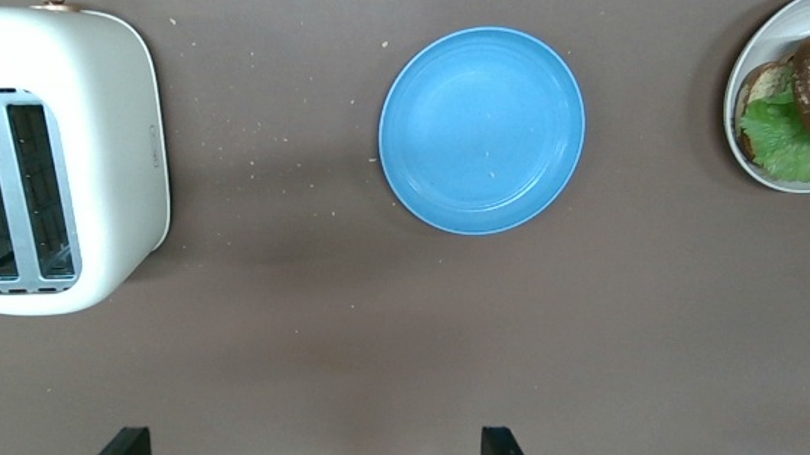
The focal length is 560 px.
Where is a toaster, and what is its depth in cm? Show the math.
Pixel: (29, 105)
Opposite edges: (13, 7), (64, 312)
Apparent span = sqrt((64 - 13)^2 + (312 - 7)^2) = 309 px
True span ≈ 21.6 cm
Distance from the camera = focal length * true span / apparent span = 560 * 21.6 / 309 = 39.1 cm
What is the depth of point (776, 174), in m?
0.56
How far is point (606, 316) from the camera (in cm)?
62.3
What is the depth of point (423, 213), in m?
0.56
